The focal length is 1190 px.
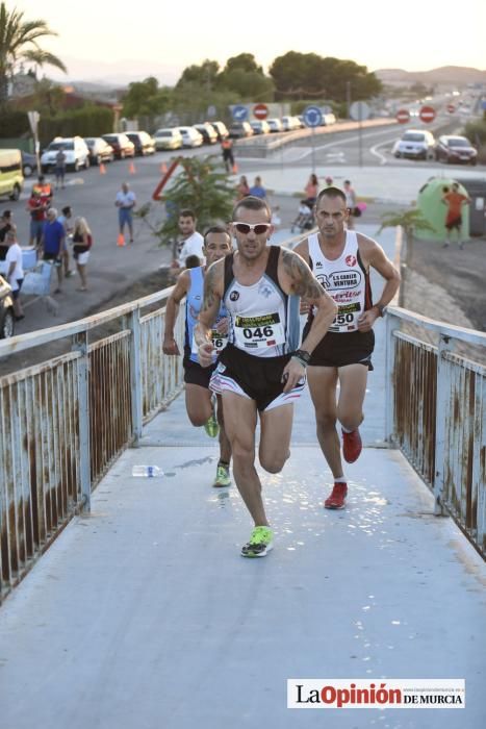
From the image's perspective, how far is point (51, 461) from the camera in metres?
5.84

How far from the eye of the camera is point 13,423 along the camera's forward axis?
5.08 metres

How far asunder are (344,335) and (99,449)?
1649 millimetres

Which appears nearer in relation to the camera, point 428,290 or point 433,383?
point 433,383

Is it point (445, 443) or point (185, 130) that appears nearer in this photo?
point (445, 443)

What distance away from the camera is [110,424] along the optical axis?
7.66 meters

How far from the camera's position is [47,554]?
5805 mm

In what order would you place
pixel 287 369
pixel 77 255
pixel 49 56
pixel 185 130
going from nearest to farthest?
pixel 287 369 → pixel 77 255 → pixel 49 56 → pixel 185 130

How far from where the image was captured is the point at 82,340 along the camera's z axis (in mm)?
6469

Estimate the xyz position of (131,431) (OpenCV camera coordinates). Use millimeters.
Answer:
(-798, 481, 8508)

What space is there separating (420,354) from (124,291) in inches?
707

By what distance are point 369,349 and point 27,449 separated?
2.45m

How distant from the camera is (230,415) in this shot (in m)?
5.93

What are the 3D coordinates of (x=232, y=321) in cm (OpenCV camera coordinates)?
(-5, -21, 590)

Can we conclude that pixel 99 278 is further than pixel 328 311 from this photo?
Yes

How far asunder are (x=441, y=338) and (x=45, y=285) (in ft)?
53.2

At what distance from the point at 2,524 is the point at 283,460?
63.0 inches

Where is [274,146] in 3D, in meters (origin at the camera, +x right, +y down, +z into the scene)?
(1.80, -12.57, 68.44)

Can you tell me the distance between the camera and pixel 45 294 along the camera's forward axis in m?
21.9

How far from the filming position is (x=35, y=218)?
27672 mm

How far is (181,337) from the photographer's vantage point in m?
12.0

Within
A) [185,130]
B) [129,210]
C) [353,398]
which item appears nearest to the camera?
[353,398]

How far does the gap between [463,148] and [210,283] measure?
191 feet
